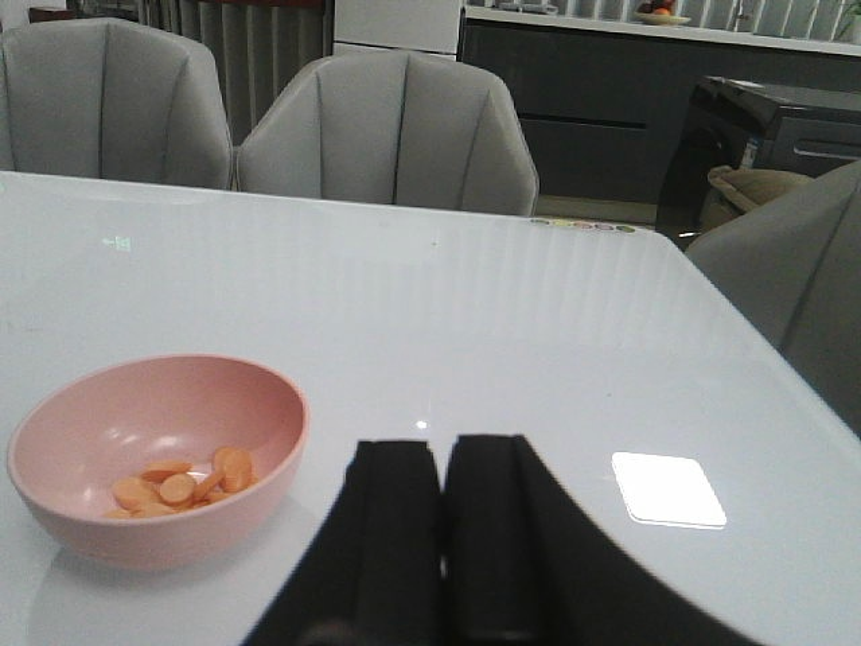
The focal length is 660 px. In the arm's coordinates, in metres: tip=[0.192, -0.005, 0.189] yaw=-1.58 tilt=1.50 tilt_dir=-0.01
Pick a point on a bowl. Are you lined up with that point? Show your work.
Bowl: at (178, 407)
Going straight down, the gripper lands at: (443, 489)
Error right in the picture ≈ -0.137 m
Error up in the picture ≈ 0.221 m
Picture right, in the arm's axes = (cos(yaw), sin(yaw)) = (cos(-1.58), sin(-1.58)) = (-0.009, -1.000)
Picture up, in the arm's axes = (-sin(yaw), cos(yaw)) = (1.000, -0.009)
Move = error right × picture right + error up × picture up = -0.137 × (-0.009, -1.000) + 0.221 × (1.000, -0.009) = (0.222, 0.135) m
New position = tip + move = (0.192, -0.005) + (0.222, 0.135) = (0.414, 0.130) m
Distance to move = √(0.222² + 0.135²) = 0.260 m
Lined up (within 0.02 m)? 0.260 ≥ 0.02, so no
